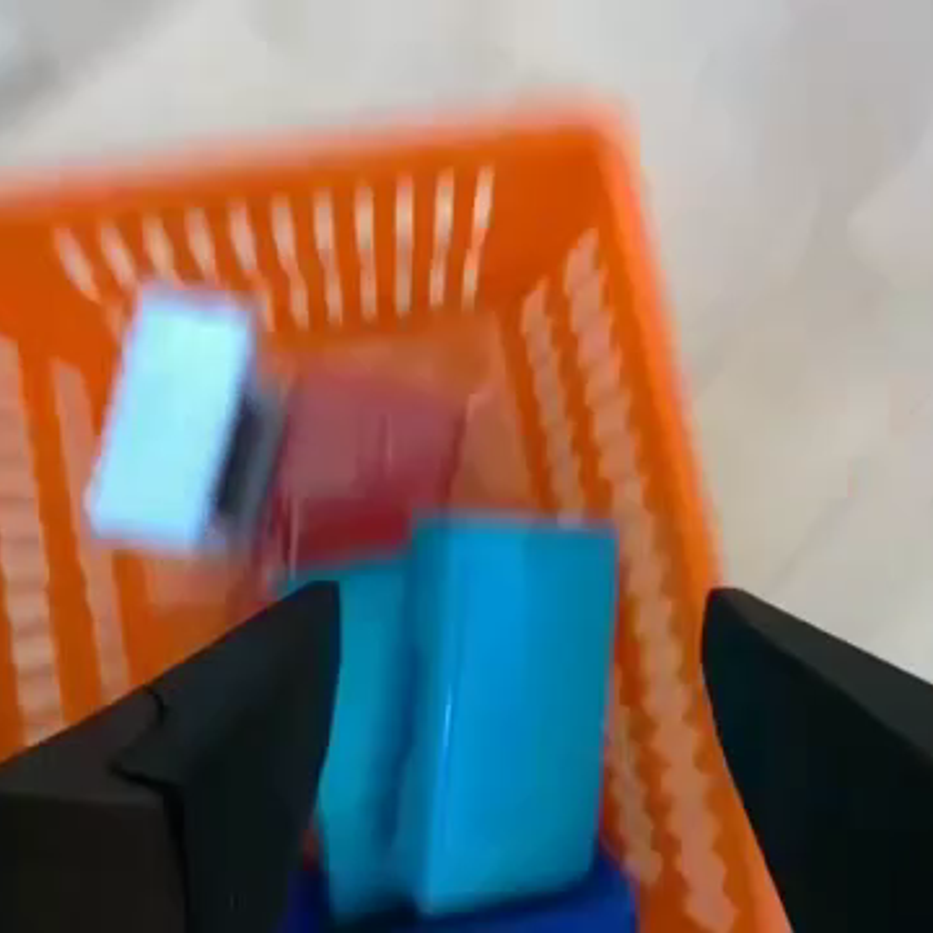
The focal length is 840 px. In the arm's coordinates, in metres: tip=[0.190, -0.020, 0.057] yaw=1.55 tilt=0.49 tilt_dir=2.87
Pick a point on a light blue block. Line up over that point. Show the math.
Light blue block: pixel (511, 610)
Spot straight below the gripper: (484, 613)
Offset right in the image ≈ 0.005 m
Offset up in the image ≈ 0.000 m
Image right, in the arm's axes = (cos(yaw), sin(yaw)) = (cos(1.55), sin(1.55)) = (0.021, 1.000)
Image up, in the arm's axes = (-sin(yaw), cos(yaw)) = (-1.000, 0.021)
Move = offset right * image right + offset up * image up = 0.005 * (0.021, 1.000) + 0.000 * (-1.000, 0.021) = (0.000, 0.005) m
Goal = tip + move = (0.190, -0.020) + (0.000, 0.005) = (0.190, -0.015) m
Distance to move = sqrt(0.000^2 + 0.005^2) = 0.005 m
Lined up before the move (within 0.02 m)? 0.005 < 0.02, so yes
